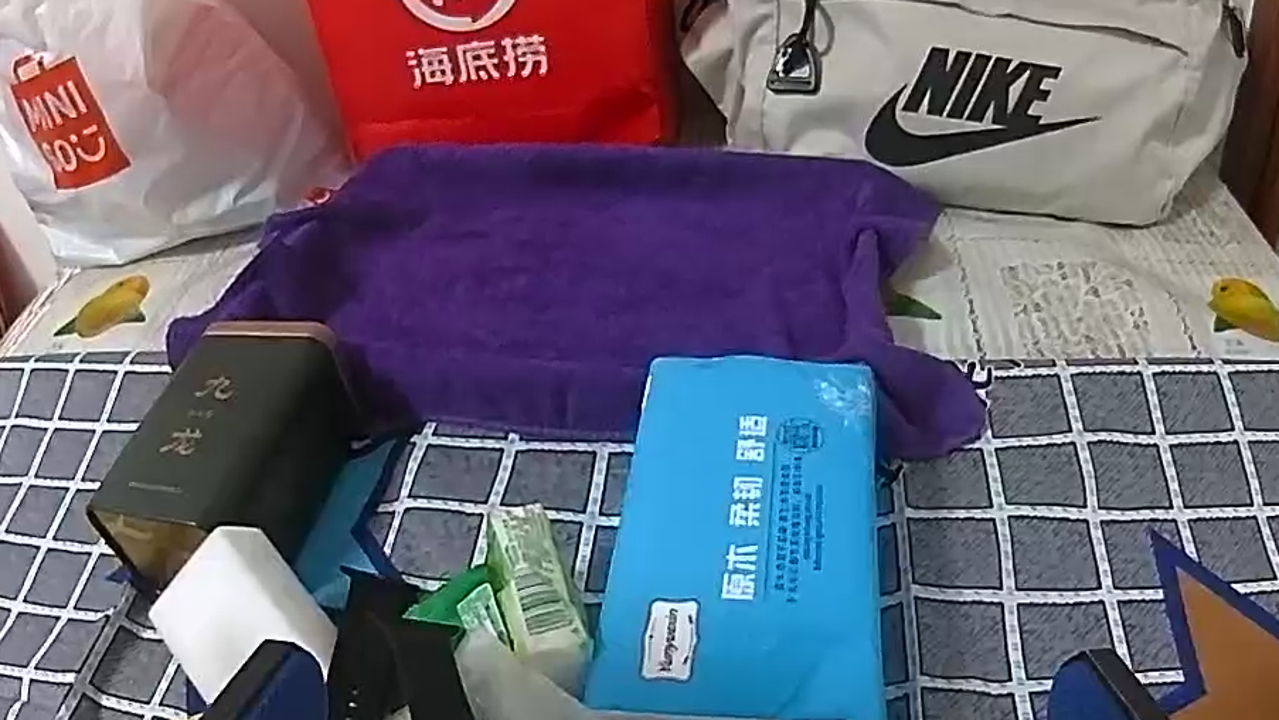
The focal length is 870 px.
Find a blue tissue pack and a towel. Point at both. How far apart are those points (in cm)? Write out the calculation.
Blue tissue pack: pixel (741, 600), depth ~ 25.7 cm
Towel: pixel (521, 287), depth ~ 47.8 cm
Difference in the image plane ~ 16.4 cm
Depth difference = 47.8 - 25.7 = 22.1 cm
Distance = sqrt(difference in the image plane**2 + depth difference**2) = sqrt(16.4**2 + 22.1**2) = 27.5 cm
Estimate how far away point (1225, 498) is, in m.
0.34
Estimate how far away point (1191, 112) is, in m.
0.47
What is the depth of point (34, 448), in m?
0.41
